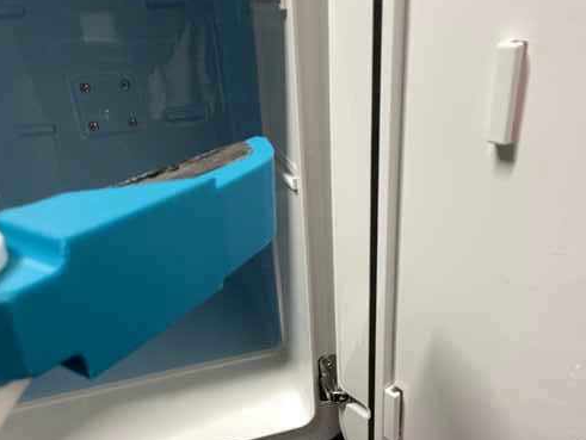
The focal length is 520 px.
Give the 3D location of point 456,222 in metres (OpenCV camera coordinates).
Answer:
(0.067, 0.001, 0.214)

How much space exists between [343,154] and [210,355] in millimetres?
217

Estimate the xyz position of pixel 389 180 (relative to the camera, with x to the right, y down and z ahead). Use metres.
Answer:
(0.043, -0.017, 0.231)

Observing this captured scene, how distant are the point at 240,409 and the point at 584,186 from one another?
257 millimetres

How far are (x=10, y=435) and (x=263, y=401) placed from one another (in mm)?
164

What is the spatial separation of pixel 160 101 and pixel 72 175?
9.4cm

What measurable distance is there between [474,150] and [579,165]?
0.038 m

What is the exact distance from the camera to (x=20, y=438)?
333 millimetres

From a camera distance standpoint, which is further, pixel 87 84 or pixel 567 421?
pixel 87 84

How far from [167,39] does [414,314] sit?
29.6cm

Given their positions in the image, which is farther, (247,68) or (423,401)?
(247,68)

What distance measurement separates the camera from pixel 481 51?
186 millimetres

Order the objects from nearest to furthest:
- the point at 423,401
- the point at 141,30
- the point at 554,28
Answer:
1. the point at 554,28
2. the point at 423,401
3. the point at 141,30

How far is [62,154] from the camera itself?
1.384 feet

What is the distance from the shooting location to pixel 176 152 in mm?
447

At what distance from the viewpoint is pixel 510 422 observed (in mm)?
223

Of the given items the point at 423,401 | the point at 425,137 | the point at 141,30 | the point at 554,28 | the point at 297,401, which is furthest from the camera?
the point at 141,30

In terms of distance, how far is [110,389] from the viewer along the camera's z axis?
0.369 metres

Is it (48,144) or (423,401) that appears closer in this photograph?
(423,401)

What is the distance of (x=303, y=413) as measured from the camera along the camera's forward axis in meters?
0.336

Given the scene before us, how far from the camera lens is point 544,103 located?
174 millimetres

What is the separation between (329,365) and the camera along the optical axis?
1.028 ft

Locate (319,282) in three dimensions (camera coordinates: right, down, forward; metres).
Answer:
(0.015, 0.035, 0.292)
